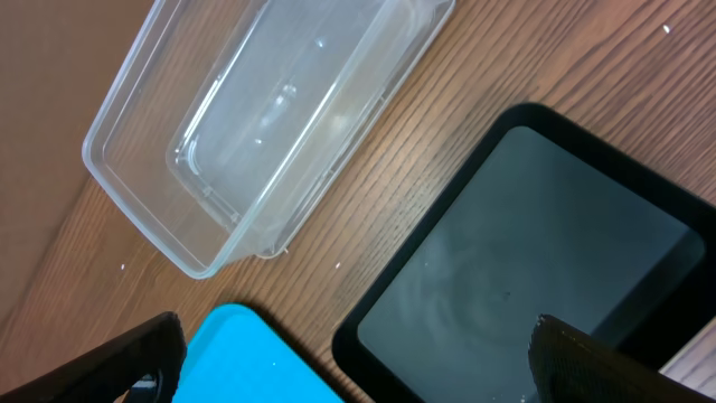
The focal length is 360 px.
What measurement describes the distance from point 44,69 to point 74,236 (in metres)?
0.23

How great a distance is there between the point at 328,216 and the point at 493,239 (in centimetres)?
15.5

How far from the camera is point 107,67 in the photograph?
0.41 m

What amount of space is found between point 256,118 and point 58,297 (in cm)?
39.5

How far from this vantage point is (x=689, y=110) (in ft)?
0.86

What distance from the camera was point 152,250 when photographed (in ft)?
1.45

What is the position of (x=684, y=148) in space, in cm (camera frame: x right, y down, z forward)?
(24.2, -3.8, 26.5)

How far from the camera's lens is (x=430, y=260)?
1.060 ft

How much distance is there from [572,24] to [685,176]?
0.14 metres

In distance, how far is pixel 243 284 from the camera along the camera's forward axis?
0.40m

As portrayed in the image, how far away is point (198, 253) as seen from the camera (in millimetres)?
415

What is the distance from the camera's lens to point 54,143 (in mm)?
423

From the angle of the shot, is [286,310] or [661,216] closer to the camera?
[661,216]

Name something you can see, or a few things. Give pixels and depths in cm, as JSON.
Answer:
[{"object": "black tray", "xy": [537, 246], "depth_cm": 29.5}]

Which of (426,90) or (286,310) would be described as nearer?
(426,90)

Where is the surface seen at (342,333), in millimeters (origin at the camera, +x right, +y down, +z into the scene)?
(-11, 129, 351)

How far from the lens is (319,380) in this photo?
35.8 cm

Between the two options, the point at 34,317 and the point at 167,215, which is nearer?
the point at 167,215
